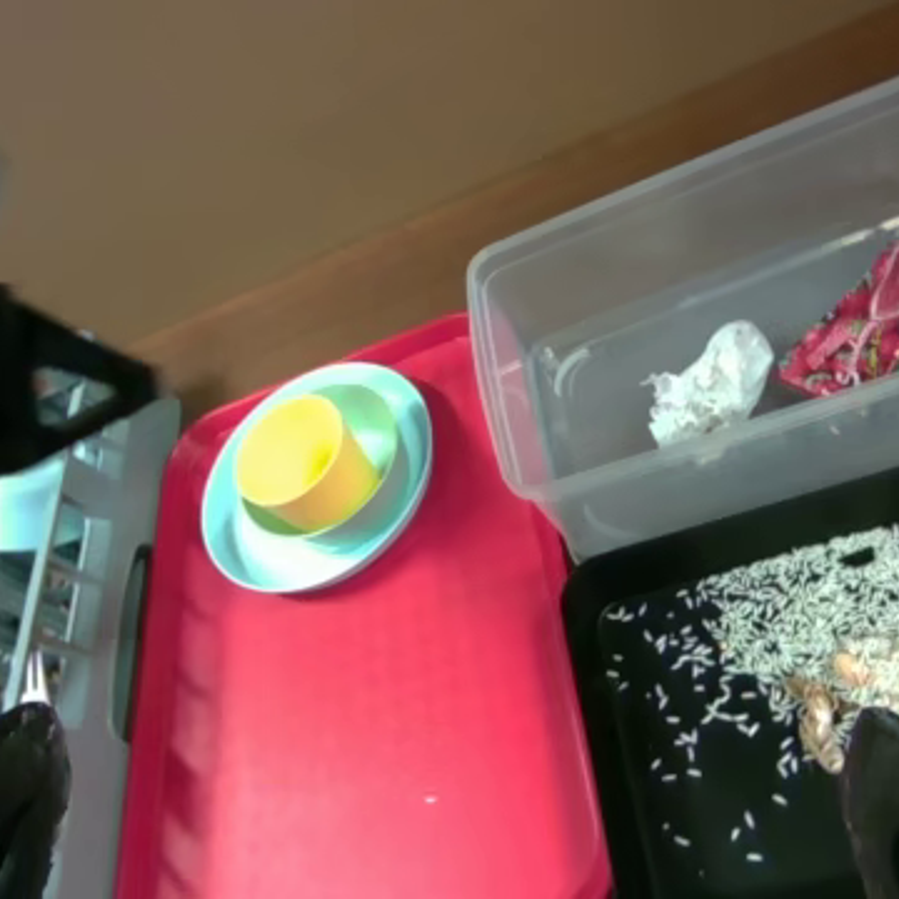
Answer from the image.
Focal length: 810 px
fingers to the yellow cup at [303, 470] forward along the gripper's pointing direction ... 35.1 cm
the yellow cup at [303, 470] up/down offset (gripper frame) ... 13.8 cm down
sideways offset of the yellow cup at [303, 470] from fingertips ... 9.0 cm to the left
